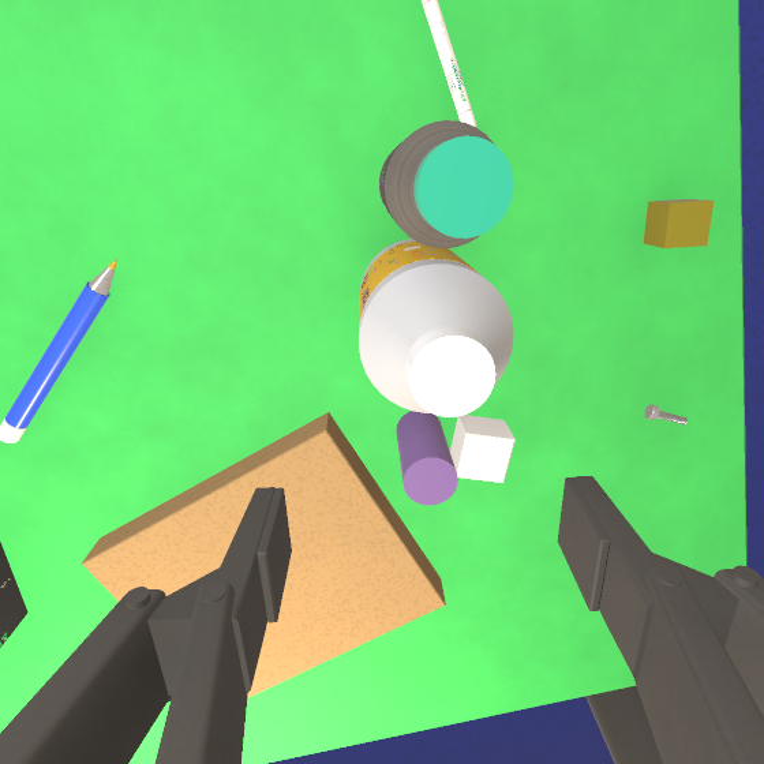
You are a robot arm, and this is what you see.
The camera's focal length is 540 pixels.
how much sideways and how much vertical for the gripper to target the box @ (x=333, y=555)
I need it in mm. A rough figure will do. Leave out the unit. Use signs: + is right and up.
[-41, -149]
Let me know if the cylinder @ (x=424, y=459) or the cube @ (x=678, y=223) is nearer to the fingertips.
cylinder
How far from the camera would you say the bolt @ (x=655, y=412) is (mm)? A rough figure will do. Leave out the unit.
340
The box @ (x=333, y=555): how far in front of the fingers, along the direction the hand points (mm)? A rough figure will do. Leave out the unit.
152
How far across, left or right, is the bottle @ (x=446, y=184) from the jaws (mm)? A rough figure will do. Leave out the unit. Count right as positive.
9
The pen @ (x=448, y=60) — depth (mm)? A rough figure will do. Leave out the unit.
269
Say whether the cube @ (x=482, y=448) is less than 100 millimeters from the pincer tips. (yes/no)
No
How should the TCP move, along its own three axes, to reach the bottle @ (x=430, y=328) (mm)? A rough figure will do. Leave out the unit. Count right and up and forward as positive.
[7, 32, 67]
